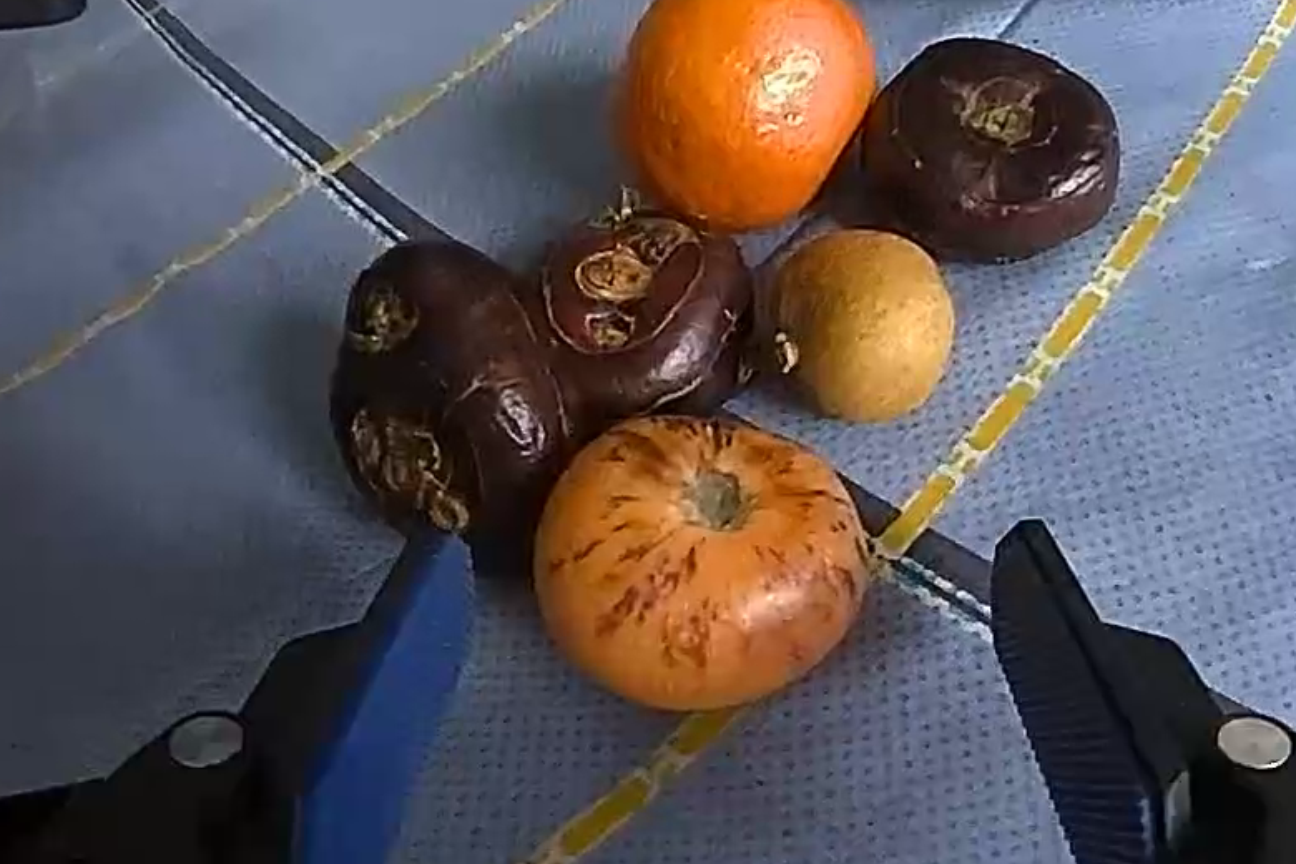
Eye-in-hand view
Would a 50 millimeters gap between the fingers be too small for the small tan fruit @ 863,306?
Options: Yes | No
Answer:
No
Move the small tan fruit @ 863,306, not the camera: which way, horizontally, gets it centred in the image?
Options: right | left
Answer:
left
